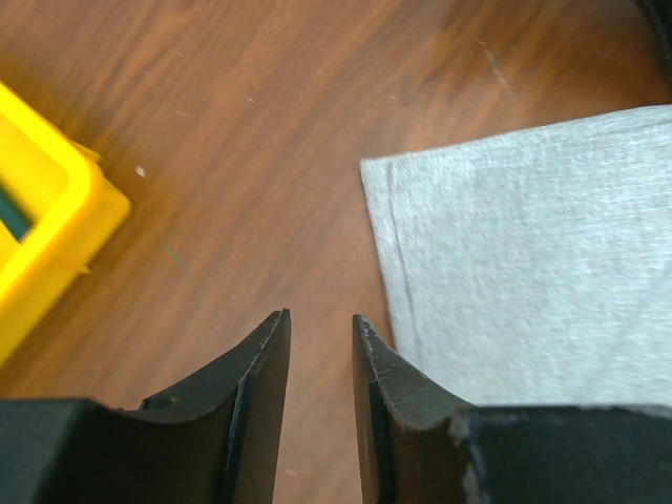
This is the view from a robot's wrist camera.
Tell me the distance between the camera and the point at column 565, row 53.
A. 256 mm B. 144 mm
A. 256 mm
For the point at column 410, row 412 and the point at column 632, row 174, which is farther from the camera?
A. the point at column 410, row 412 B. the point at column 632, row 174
B. the point at column 632, row 174
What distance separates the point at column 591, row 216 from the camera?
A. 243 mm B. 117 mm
A. 243 mm
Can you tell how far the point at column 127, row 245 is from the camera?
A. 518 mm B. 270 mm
B. 270 mm
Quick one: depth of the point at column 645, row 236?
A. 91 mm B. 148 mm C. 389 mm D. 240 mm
D. 240 mm
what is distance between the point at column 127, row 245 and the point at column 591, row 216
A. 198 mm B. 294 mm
B. 294 mm
